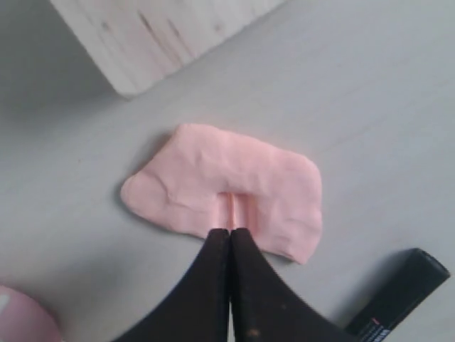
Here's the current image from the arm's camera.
Prompt: How far is the clay at <214, 177> from my fingertips? Measure in centimeters. Roughly is fine.
Response: 4 cm

